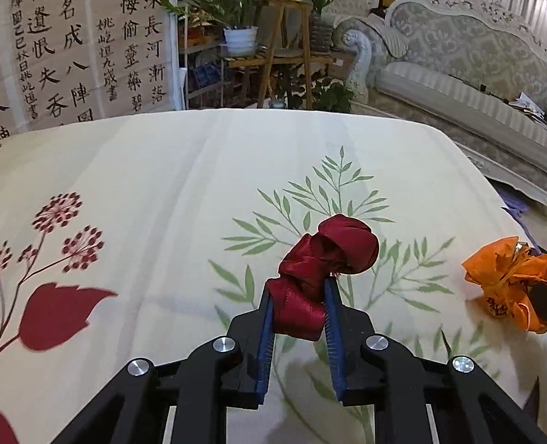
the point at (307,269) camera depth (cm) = 11.3
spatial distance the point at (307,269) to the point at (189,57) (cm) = 145.1
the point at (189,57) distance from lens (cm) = 120.9
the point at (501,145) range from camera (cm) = 113.7
